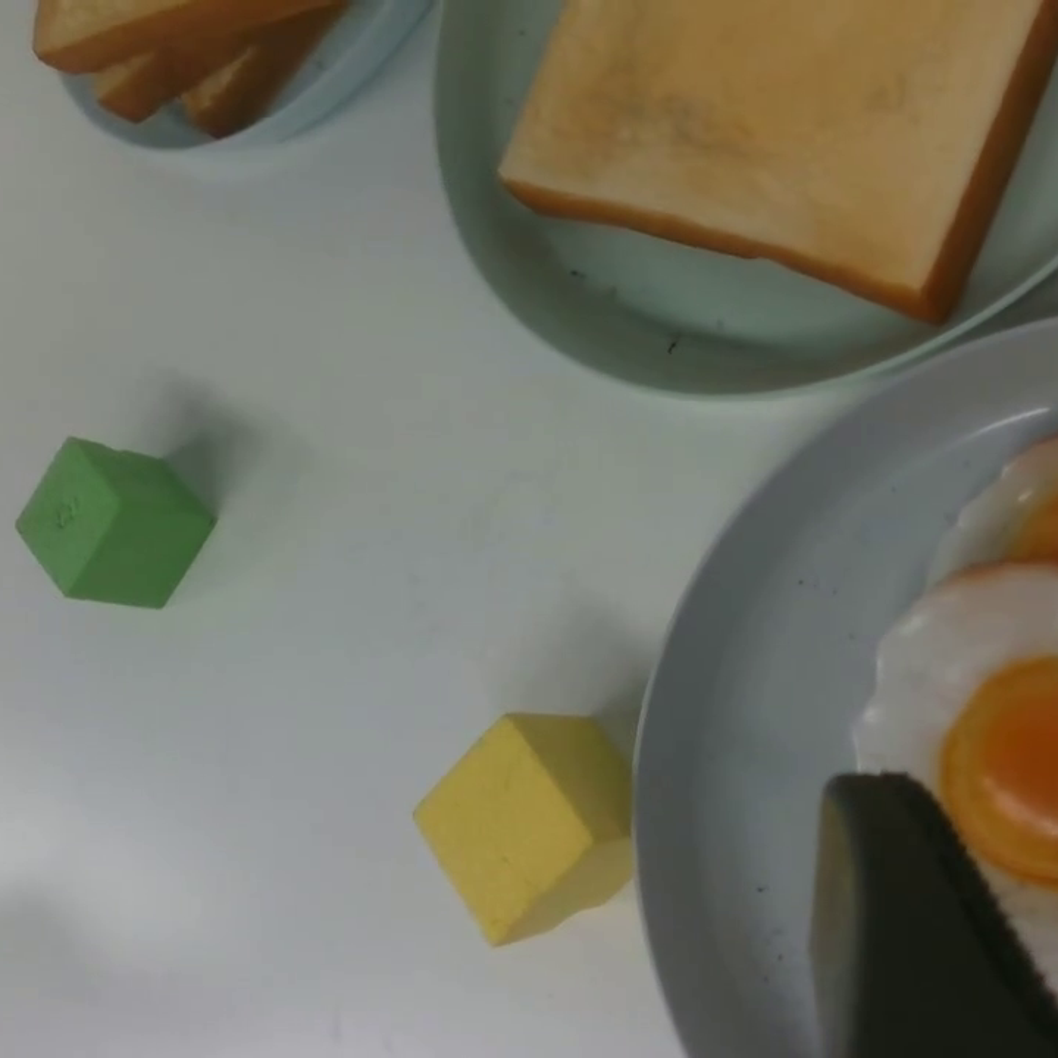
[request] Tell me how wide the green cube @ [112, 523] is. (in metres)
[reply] 0.048 m.
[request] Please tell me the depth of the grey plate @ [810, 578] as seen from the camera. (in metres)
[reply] 0.280 m.
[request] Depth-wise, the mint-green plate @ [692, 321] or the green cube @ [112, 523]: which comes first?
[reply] The mint-green plate.
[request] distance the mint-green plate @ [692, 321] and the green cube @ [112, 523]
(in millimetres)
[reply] 170 mm.
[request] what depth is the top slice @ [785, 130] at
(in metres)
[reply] 0.281 m.
